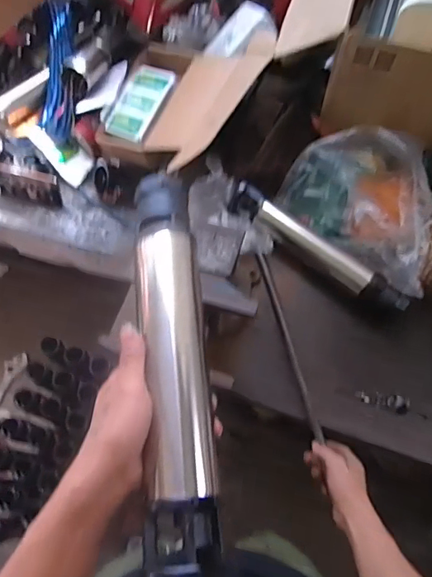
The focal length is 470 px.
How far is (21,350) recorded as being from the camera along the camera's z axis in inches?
63.84

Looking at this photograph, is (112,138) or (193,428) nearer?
(193,428)

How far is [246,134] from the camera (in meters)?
0.91

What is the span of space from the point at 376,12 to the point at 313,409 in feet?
2.45

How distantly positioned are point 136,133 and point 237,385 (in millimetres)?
586

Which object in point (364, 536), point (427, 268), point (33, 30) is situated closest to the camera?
point (364, 536)

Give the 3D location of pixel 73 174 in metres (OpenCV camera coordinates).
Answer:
(-0.351, -0.269, 1.127)

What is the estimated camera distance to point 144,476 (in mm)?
356

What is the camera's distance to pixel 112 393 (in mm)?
363

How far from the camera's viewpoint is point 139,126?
1028 mm

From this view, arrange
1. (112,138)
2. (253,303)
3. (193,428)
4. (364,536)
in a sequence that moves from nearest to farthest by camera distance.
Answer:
(193,428) → (364,536) → (253,303) → (112,138)

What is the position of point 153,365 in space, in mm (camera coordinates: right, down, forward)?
(-56, 69, 398)

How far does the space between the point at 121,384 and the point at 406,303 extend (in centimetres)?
60.3

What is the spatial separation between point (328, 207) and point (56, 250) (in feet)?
3.02

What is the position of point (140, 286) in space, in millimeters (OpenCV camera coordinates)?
(-72, 0, 435)

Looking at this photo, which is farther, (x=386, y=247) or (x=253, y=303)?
(x=386, y=247)

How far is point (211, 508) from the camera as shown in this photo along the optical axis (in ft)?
1.13

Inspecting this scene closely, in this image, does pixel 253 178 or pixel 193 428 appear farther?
pixel 253 178

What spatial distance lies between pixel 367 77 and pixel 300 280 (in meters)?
0.36

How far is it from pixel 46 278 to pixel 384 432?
1.29 m

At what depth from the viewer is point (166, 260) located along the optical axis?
443 millimetres

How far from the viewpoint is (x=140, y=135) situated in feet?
3.34

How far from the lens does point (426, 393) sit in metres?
0.82
